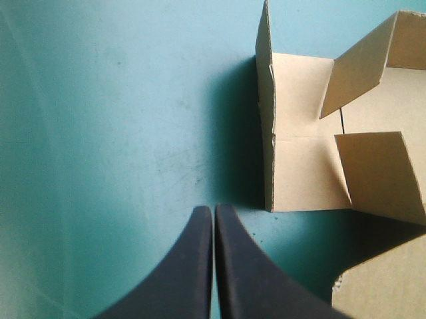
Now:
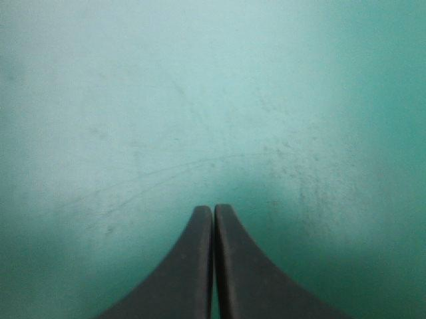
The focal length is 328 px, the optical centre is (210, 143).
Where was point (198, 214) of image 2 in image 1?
on the gripper
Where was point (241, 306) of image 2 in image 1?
on the gripper
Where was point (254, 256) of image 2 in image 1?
on the gripper
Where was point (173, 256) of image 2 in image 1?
on the gripper
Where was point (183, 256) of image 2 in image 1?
on the gripper
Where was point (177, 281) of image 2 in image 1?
on the gripper
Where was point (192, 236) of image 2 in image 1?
on the gripper
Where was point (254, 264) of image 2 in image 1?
on the gripper
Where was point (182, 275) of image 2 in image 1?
on the gripper
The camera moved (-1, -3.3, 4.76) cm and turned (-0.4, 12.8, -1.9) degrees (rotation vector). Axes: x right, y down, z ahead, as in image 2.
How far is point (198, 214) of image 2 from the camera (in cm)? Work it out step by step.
Same point in image 1: it moves with the camera, so can't triangulate
Depth by eye: about 10.7 cm
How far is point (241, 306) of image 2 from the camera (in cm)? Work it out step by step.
Same point in image 1: it moves with the camera, so can't triangulate
Depth by eye: about 6.2 cm
